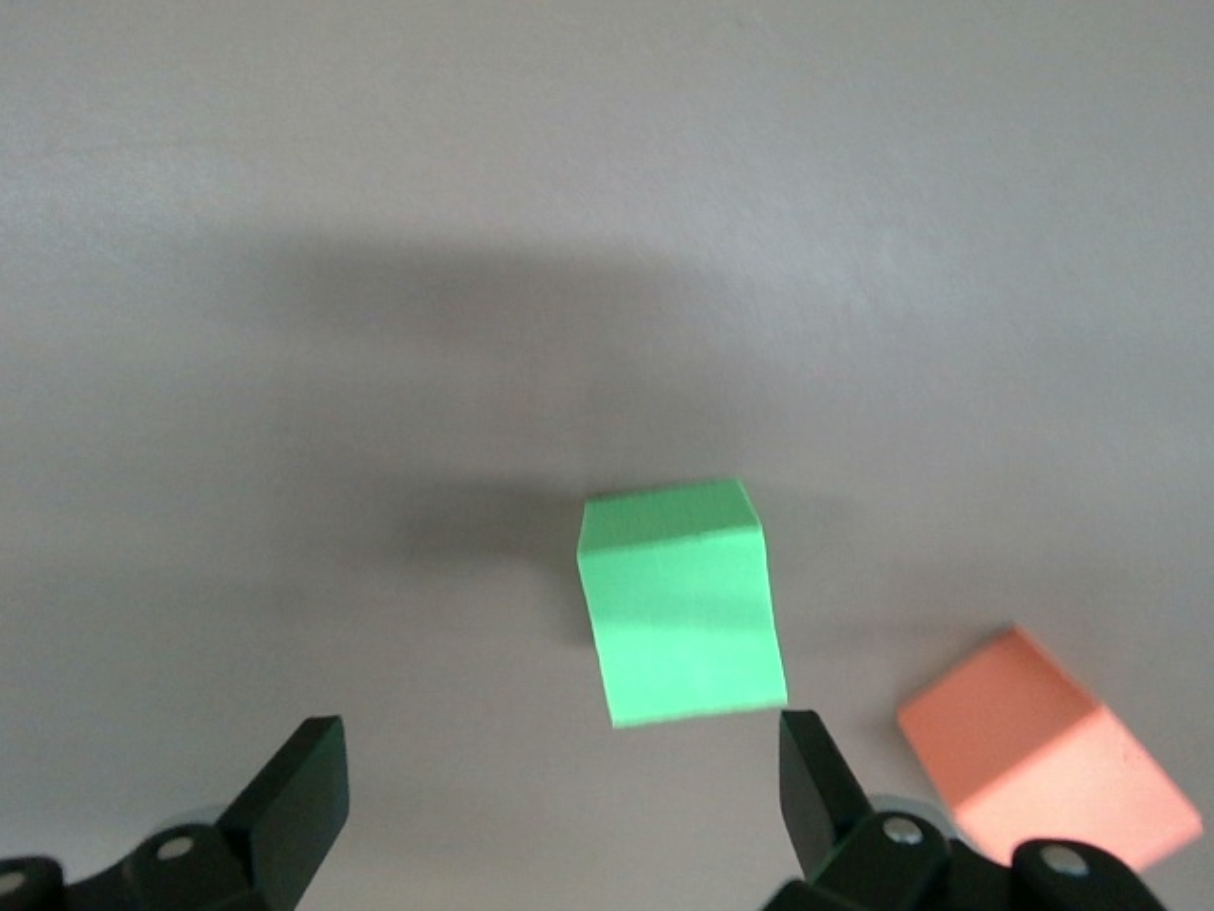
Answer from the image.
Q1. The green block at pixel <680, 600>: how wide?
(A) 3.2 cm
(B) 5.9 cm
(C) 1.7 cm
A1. (B)

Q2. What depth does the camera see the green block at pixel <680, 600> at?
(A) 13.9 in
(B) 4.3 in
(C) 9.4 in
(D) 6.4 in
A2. (C)

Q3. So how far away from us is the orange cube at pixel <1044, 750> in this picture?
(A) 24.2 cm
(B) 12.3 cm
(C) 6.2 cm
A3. (A)

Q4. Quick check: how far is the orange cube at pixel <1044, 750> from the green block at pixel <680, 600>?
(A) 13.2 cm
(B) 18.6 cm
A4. (A)

